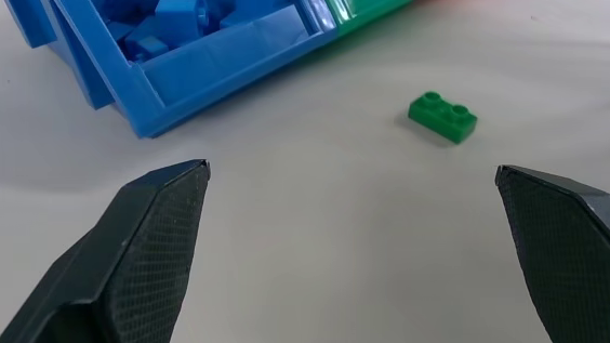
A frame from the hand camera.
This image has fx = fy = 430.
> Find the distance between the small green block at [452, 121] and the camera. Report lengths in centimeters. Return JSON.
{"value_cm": 21.0}
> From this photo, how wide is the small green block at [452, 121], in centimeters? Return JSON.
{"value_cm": 1.7}
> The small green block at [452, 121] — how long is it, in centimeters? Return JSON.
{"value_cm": 3.3}
